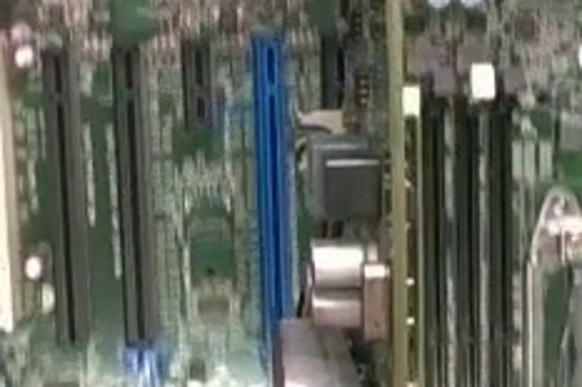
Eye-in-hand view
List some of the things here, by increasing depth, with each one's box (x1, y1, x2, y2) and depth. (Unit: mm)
- black expansion slot: [180, 37, 215, 132]; 286 mm
- black memory slot: [112, 45, 157, 345]; 287 mm
- black memory slot: [40, 47, 90, 345]; 288 mm
- blue expansion slot: [250, 35, 295, 355]; 290 mm

